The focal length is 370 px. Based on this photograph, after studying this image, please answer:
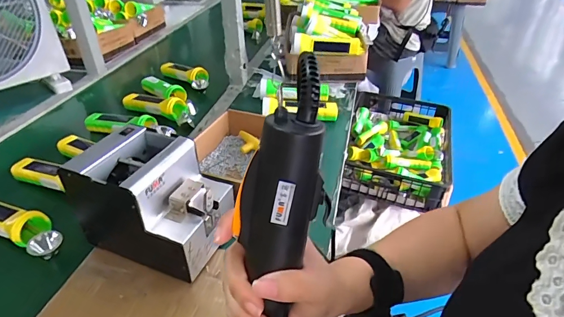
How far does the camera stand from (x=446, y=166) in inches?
51.82

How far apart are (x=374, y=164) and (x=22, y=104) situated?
1.108m

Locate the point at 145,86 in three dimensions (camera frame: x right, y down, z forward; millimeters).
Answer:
(-357, -189, 972)

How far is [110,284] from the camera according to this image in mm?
498

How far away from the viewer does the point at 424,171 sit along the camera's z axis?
4.338 ft

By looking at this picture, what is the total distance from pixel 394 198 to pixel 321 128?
1122mm

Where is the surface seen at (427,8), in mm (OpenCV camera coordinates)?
(658, -679, 1690)

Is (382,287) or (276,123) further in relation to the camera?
(382,287)

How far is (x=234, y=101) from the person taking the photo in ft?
3.048

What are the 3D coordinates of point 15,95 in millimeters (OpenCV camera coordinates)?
(-738, -174, 1034)

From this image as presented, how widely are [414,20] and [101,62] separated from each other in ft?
4.356

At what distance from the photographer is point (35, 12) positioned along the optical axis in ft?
2.993

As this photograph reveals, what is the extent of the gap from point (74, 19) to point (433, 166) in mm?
1202

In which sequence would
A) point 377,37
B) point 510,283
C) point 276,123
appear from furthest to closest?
point 377,37, point 510,283, point 276,123

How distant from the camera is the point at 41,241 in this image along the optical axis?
533mm

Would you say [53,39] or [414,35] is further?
[414,35]

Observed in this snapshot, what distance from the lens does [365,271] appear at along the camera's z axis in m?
0.329

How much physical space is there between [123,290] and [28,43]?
0.765m

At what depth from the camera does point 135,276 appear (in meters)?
0.504

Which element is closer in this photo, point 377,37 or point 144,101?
point 144,101

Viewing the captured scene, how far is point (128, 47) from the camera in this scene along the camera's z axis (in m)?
1.247

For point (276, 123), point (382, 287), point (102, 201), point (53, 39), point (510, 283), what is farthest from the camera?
point (53, 39)

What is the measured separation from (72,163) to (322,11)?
0.856m
